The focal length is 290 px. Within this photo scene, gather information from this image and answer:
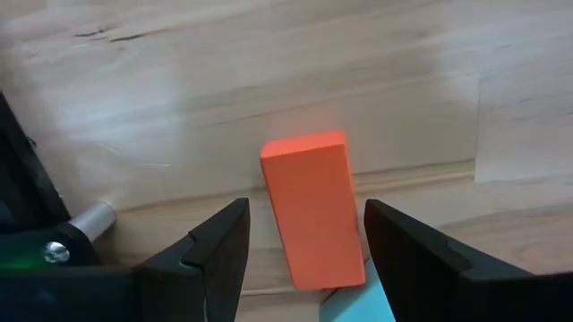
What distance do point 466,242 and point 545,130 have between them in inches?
2.04

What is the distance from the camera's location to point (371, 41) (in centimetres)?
9.3

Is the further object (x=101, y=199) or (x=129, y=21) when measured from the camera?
(x=101, y=199)

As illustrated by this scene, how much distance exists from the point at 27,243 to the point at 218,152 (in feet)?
0.26

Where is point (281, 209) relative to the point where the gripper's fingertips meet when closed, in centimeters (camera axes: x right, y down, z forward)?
(-1.3, -0.3, -0.6)

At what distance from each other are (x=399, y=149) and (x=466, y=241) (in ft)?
0.17

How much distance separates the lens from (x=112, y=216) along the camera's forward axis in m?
0.13

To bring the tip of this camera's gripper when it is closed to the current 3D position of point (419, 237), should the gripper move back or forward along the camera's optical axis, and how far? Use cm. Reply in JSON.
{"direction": "back", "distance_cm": 3.6}

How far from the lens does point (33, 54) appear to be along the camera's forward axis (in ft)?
0.34

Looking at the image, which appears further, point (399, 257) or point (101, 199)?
point (101, 199)

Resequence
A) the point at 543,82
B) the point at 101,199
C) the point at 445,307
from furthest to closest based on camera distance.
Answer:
the point at 101,199
the point at 543,82
the point at 445,307

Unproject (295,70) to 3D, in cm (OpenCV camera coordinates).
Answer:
(0.3, -3.2, 9.9)

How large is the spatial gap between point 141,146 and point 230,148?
0.04 m

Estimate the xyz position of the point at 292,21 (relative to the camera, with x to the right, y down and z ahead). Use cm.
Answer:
(0.1, -4.6, 9.3)

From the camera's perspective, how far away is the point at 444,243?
2.78 inches

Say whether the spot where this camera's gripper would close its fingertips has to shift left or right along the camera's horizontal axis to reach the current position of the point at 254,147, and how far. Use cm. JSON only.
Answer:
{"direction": "left", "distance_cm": 2.3}

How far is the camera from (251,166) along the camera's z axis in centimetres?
11.4

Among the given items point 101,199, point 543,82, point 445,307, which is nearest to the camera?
point 445,307

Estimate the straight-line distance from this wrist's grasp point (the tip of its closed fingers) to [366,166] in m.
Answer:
0.03

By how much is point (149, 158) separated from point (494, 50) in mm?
128

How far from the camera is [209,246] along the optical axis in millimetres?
70

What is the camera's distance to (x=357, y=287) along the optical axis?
0.406ft

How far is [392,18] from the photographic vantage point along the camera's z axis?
9.0 cm

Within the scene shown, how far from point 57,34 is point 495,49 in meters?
0.15

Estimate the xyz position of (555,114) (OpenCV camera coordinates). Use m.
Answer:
(0.091, -0.017, 0.098)

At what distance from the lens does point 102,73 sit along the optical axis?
0.10 metres

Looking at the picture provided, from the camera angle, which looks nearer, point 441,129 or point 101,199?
point 441,129
